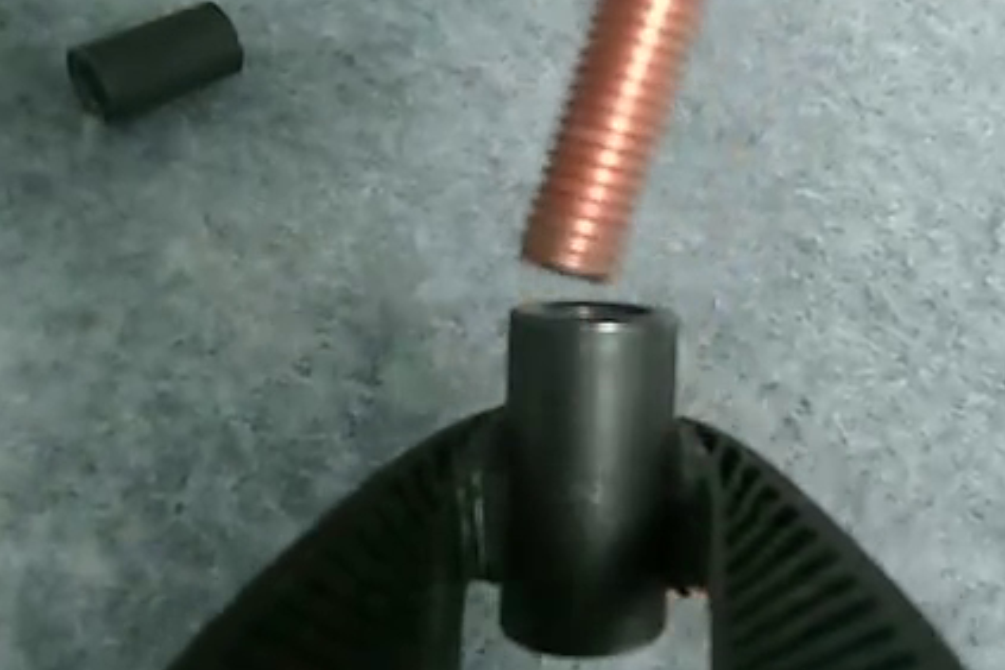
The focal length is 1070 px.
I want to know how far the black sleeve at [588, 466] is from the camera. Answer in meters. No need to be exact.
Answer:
0.11 m
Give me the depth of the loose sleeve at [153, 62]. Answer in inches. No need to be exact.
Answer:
9 in
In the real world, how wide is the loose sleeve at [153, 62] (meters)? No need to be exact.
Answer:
0.02 m
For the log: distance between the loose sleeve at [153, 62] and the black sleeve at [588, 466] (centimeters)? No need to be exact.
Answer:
17 cm
